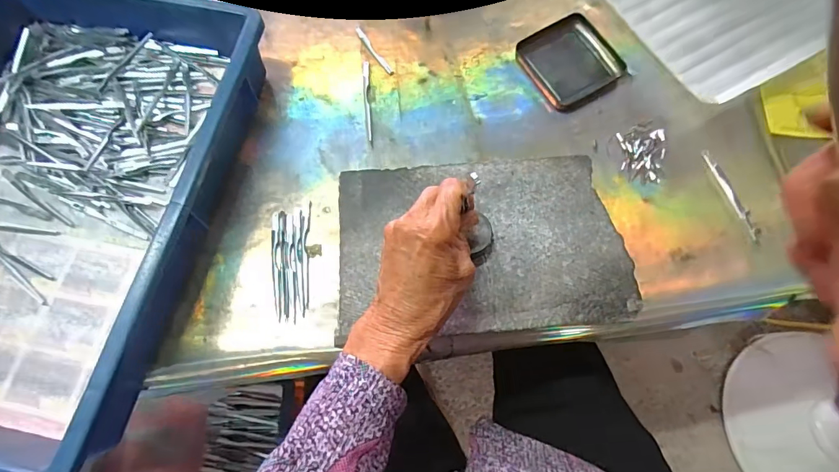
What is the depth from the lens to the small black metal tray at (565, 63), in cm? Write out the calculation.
Opposite edges: (545, 27), (597, 97)
Actual span across the line of sight ≈ 10.1 cm
Span in pixels = √((597 - 545)² + (97 - 27)²) = 87 px
Focal length ≈ 420 px
Depth = focal length × actual span / span in pixels = 420 × 10.1 / 87 = 48.8 cm
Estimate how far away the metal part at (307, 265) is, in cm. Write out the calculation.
Opposite edges: (308, 201), (305, 314)
Actual span across the line of sight ≈ 10.9 cm
Span in pixels = √((308 - 305)² + (314 - 201)²) = 113 px
Depth = focal length × actual span / span in pixels = 420 × 10.9 / 113 = 40.5 cm
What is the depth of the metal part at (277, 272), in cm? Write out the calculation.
Opposite edges: (280, 210), (278, 320)
Actual span across the line of sight ≈ 10.5 cm
Span in pixels = √((280 - 278)² + (320 - 210)²) = 110 px
Depth = focal length × actual span / span in pixels = 420 × 10.5 / 110 = 40.1 cm
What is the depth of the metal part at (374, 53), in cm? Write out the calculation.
Opposite edges: (355, 27), (391, 75)
Actual span across the line of sight ≈ 6.9 cm
Span in pixels = √((391 - 355)² + (75 - 27)²) = 60 px
Depth = focal length × actual span / span in pixels = 420 × 6.9 / 60 = 48.3 cm
